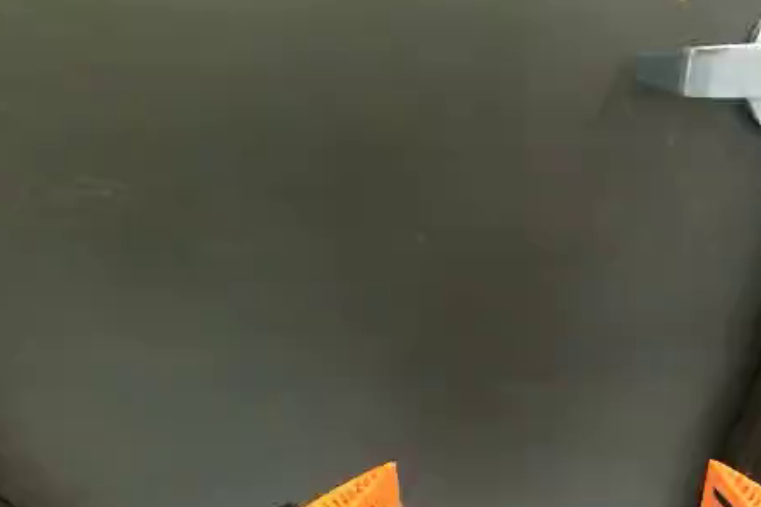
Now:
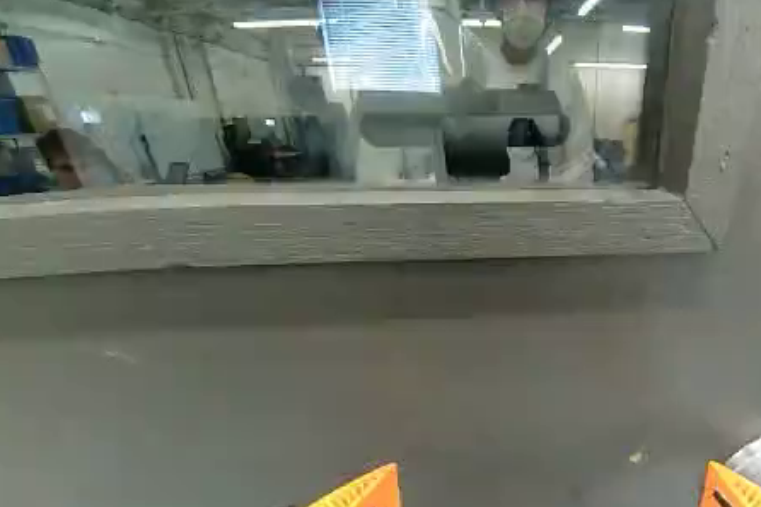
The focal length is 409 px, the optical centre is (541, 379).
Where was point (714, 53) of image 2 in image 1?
out of view
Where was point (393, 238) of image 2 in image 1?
out of view
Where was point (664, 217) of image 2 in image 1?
out of view
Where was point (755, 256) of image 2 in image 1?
out of view
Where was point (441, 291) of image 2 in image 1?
out of view
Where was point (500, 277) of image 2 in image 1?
out of view
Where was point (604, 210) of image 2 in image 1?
out of view
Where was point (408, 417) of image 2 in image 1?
out of view
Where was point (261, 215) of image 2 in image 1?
out of view
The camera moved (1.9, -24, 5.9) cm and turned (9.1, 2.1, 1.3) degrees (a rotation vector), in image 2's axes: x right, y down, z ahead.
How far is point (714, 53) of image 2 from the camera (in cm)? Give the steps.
Match in image 1: out of view, so can't triangulate
Estimated depth ≈ 13.4 cm
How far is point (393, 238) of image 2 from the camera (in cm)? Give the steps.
Match in image 1: out of view, so can't triangulate
Estimated depth ≈ 14.6 cm
